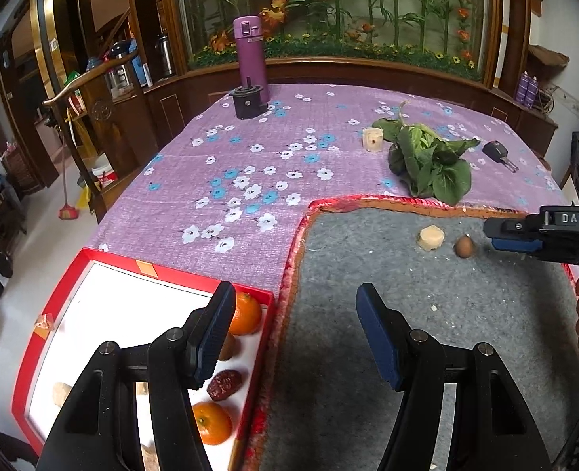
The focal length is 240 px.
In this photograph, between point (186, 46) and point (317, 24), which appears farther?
point (186, 46)

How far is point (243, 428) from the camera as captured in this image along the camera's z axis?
0.405 ft

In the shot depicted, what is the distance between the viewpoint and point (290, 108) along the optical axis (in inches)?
19.56

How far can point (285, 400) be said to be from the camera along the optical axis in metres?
0.149

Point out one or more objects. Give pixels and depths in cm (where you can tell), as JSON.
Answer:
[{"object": "grey mat", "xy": [443, 291], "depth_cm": 19.5}, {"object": "red date", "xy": [224, 385], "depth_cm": 15.0}, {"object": "red box", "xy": [41, 351]}]

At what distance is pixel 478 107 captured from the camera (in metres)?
0.984

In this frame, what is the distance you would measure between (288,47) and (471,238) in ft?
4.318

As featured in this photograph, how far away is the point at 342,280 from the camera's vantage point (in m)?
0.213

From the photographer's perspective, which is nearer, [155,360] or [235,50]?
[155,360]

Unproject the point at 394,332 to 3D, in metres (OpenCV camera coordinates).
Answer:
(0.038, 0.035, 0.078)

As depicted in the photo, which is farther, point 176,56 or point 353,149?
point 176,56

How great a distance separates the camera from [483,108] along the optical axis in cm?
97.0

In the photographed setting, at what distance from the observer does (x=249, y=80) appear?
0.479 metres

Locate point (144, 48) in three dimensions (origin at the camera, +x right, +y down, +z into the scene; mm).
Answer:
(-888, -1114, 950)

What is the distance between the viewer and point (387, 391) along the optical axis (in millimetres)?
146

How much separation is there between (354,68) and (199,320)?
135.1 cm

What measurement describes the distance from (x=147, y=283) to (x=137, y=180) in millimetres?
215

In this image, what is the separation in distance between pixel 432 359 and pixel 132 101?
5.230ft
